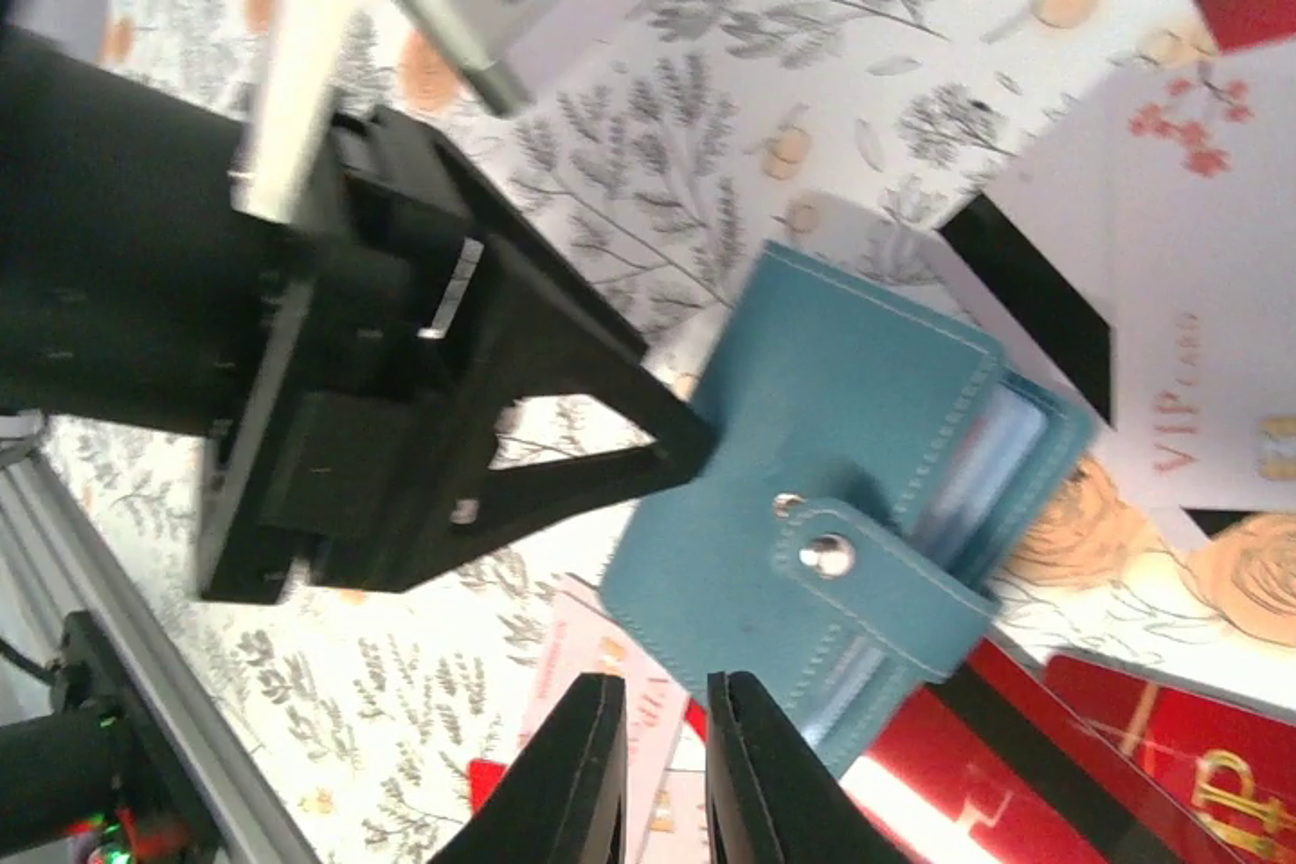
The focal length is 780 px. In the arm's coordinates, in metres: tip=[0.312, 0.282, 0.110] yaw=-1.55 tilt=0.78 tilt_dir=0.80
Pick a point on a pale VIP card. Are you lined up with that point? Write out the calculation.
Pale VIP card: pixel (1269, 198)
Going straight down, the gripper lands at: (893, 628)
Gap right in the image ~ 0.066 m
Gap up in the image ~ 0.081 m
Image right, in the arm's axes = (cos(yaw), sin(yaw)) = (cos(-1.55), sin(-1.55)) = (0.021, -1.000)
Image up, in the arm's axes = (-sin(yaw), cos(yaw)) = (1.000, 0.021)
Move = gap right * image right + gap up * image up = 0.066 * (0.021, -1.000) + 0.081 * (1.000, 0.021) = (0.082, -0.064) m
Target = tip + move = (0.312, 0.282) + (0.082, -0.064) = (0.394, 0.218) m
Length of the move = sqrt(0.082**2 + (-0.064)**2) = 0.104 m
Lined up (within 0.02 m)? 0.104 >= 0.02, so no
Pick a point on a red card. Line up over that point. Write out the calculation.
Red card: pixel (1284, 787)
Going straight down, the gripper lands at: (893, 628)
Gap right in the image ~ 0.061 m
Gap up in the image ~ -0.026 m
Image right, in the arm's axes = (cos(yaw), sin(yaw)) = (cos(-1.55), sin(-1.55)) = (0.021, -1.000)
Image up, in the arm's axes = (-sin(yaw), cos(yaw)) = (1.000, 0.021)
Move = gap right * image right + gap up * image up = 0.061 * (0.021, -1.000) + (-0.026) * (1.000, 0.021) = (-0.025, -0.062) m
Target = tip + move = (0.312, 0.282) + (-0.025, -0.062) = (0.287, 0.220) m
Length of the move = sqrt((-0.025)**2 + (-0.062)**2) = 0.067 m
Lined up to begin with (within 0.02 m)? 0.067 >= 0.02, so no
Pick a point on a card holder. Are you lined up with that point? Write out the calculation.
Card holder: pixel (765, 575)
Going straight down, the gripper lands at: (893, 628)
Gap right in the image ~ -0.031 m
Gap up in the image ~ 0.009 m
Image right, in the arm's axes = (cos(yaw), sin(yaw)) = (cos(-1.55), sin(-1.55)) = (0.021, -1.000)
Image up, in the arm's axes = (-sin(yaw), cos(yaw)) = (1.000, 0.021)
Move = gap right * image right + gap up * image up = -0.031 * (0.021, -1.000) + 0.009 * (1.000, 0.021) = (0.008, 0.031) m
Target = tip + move = (0.312, 0.282) + (0.008, 0.031) = (0.320, 0.313) m
Length of the move = sqrt(0.008**2 + 0.031**2) = 0.032 m
Lined up (within 0.02 m)? 0.032 >= 0.02, so no
